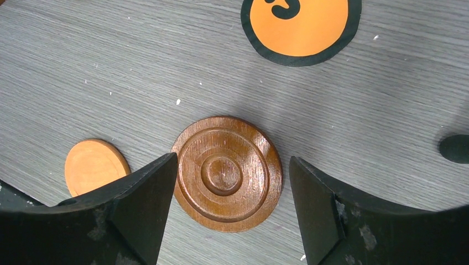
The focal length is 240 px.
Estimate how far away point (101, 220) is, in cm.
6.8
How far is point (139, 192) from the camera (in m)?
0.094
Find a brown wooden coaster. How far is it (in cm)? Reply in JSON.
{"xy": [230, 178], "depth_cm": 21.9}
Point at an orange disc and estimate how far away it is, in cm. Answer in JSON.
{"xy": [97, 165], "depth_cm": 26.3}
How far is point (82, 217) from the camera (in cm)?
6.0
